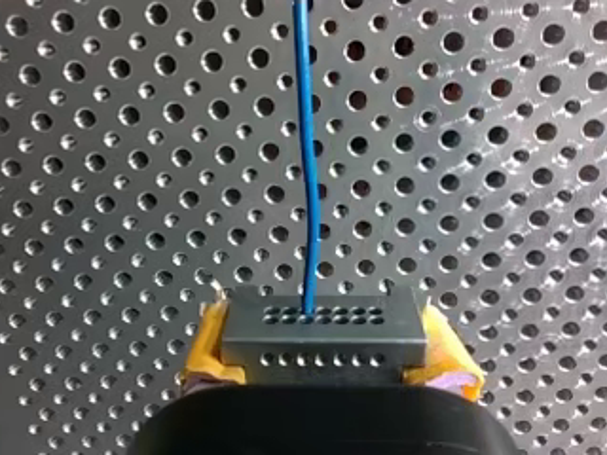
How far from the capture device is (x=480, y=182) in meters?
0.258

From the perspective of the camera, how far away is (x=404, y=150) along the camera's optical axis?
0.839 feet

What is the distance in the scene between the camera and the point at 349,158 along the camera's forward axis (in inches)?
10.12

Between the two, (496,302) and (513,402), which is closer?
(496,302)

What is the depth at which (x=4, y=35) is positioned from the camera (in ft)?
0.810

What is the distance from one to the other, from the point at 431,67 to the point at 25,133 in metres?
0.182

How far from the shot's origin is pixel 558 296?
276 mm

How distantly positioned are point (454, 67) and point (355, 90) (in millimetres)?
42

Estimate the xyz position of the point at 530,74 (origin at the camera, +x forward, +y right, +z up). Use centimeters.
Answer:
(24.0, 9.5, 6.4)

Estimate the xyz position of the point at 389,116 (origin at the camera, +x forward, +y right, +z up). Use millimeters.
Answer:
(249, 38, 48)

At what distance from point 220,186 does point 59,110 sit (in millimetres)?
77

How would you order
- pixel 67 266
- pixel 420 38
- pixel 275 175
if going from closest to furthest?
pixel 420 38
pixel 275 175
pixel 67 266

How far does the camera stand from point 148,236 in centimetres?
27.7

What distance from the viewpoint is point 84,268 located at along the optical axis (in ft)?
0.937

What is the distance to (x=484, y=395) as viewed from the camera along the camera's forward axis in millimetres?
305

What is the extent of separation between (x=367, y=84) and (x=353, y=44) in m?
0.017

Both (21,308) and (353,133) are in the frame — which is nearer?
(353,133)
